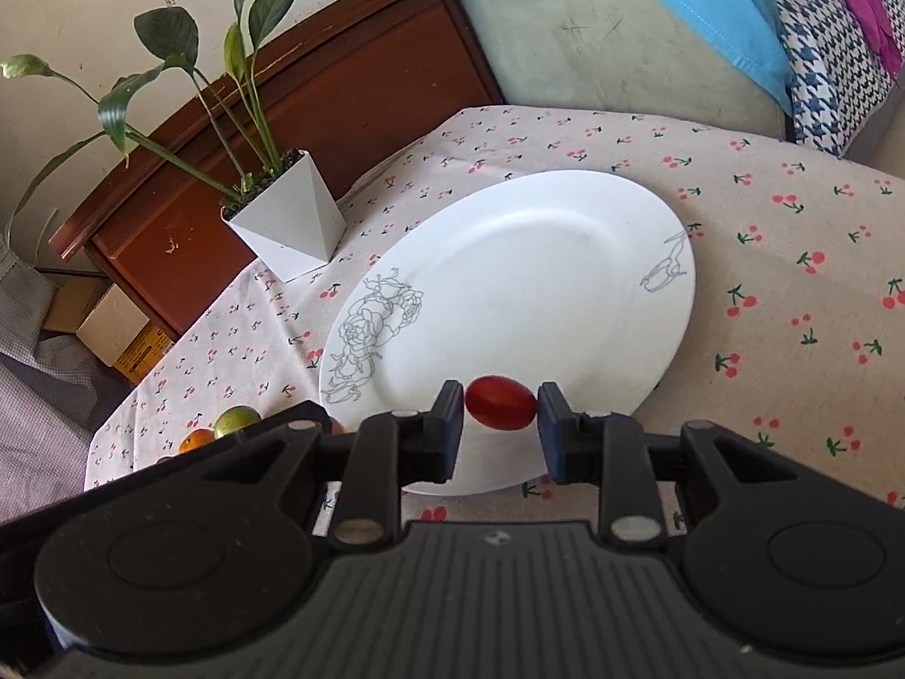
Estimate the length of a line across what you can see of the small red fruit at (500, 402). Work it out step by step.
Real size ~ 1.6 cm
Edges: (492, 428), (508, 378)
Size in pixels = sqrt((508 - 492)**2 + (428 - 378)**2) = 52 px
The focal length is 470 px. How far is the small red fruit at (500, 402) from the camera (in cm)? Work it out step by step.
Depth = focal length * real size / size in pixels = 470 * 1.6 / 52 = 14.5 cm
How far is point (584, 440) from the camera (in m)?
0.095
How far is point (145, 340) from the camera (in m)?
0.502
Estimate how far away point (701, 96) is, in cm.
31.6
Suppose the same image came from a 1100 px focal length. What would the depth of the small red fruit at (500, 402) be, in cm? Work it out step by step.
Depth = focal length * real size / size in pixels = 1100 * 1.6 / 52 = 33.8 cm
